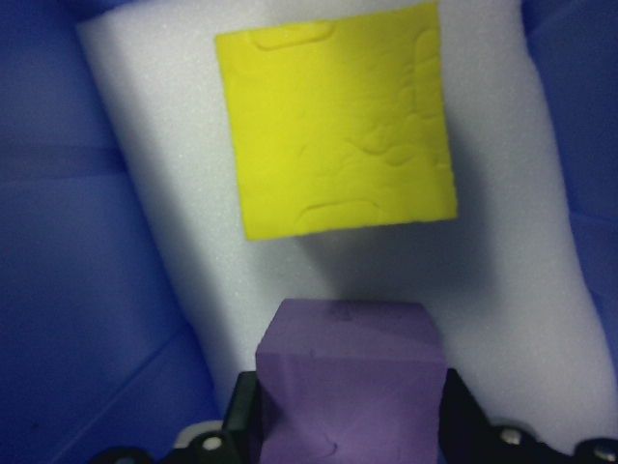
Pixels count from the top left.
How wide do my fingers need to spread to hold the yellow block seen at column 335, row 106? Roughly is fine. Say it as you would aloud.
six centimetres
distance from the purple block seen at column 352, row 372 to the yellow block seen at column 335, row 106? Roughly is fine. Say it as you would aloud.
eight centimetres
